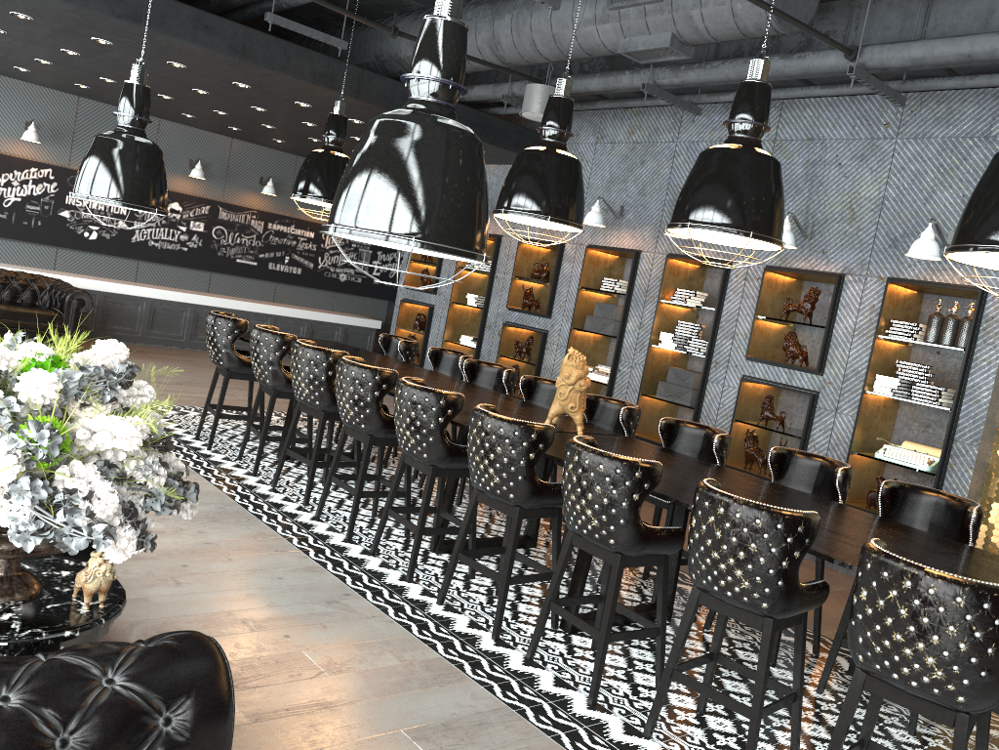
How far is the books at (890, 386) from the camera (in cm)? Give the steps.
Endpoints: (873, 385), (904, 382)
True size ≈ 25.2 cm
Size in the image = sqrt((904 - 873)^2 + (385 - 382)^2) = 31 px
Focal length ≈ 870 px
Depth = focal length * true size / size in the image = 870 * 25.2 / 31 = 707.2 cm
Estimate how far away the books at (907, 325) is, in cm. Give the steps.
Endpoints: (890, 323), (920, 328)
True size ≈ 23.8 cm
Size in the image = sqrt((920 - 890)^2 + (328 - 323)^2) = 30 px
Depth = focal length * true size / size in the image = 870 * 23.8 / 30 = 690.2 cm
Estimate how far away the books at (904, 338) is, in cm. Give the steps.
Endpoints: (883, 337), (925, 341)
True size ≈ 32.5 cm
Size in the image = sqrt((925 - 883)^2 + (341 - 337)^2) = 42 px
Depth = focal length * true size / size in the image = 870 * 32.5 / 42 = 673.2 cm
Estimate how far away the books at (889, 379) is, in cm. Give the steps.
Endpoints: (875, 376), (899, 380)
True size ≈ 19.3 cm
Size in the image = sqrt((899 - 875)^2 + (380 - 376)^2) = 24 px
Depth = focal length * true size / size in the image = 870 * 19.3 / 24 = 699.6 cm
